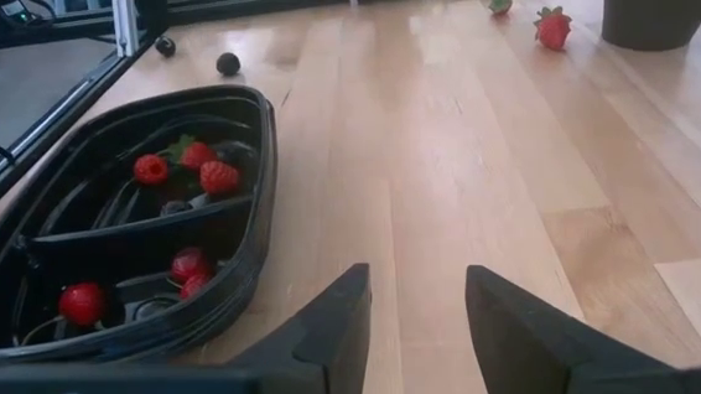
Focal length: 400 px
Compared with the fingertips, the plant pot located at (648,25) sits off to the side by twenty-three centimetres to the right.
From the wrist cam's viewpoint, getting the tool on the plant pot located at (648,25) means going up.
Seen from the gripper's frame, the fingertips reach the red berry located at (81,305) by moving seventeen centimetres to the left, six centimetres down and nine centimetres forward.
The distance from the fingertips to the red raspberry located at (150,165) is twenty-eight centimetres.
Along the tool axis, the plant pot located at (648,25) sits beyond the tool tip by thirty-two centimetres.
